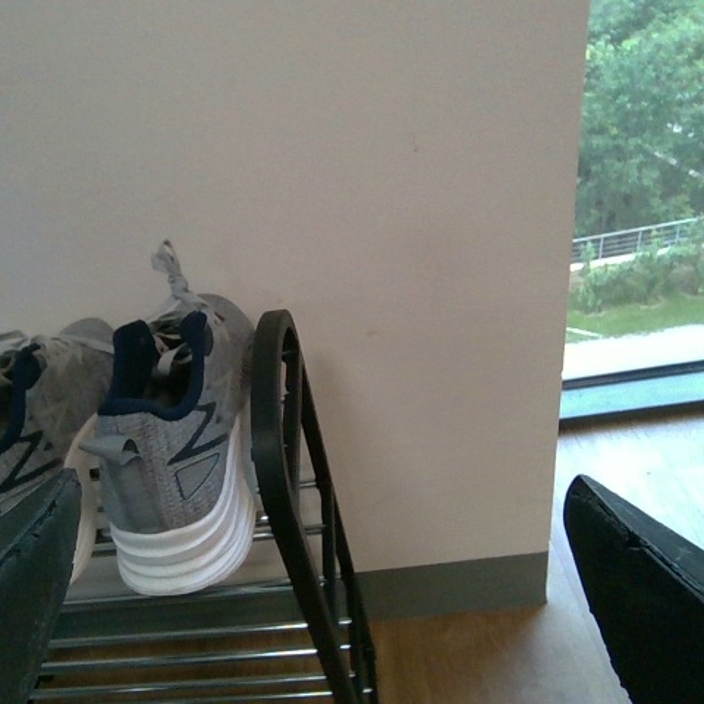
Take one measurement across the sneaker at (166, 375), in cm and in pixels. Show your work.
Real size: about 22.2 cm
Edges: (165, 242), (168, 593)
Apparent size = sqrt((168 - 165)^2 + (593 - 242)^2) = 351 px
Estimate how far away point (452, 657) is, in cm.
80.1
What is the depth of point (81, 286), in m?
0.537
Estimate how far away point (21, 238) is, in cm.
51.4
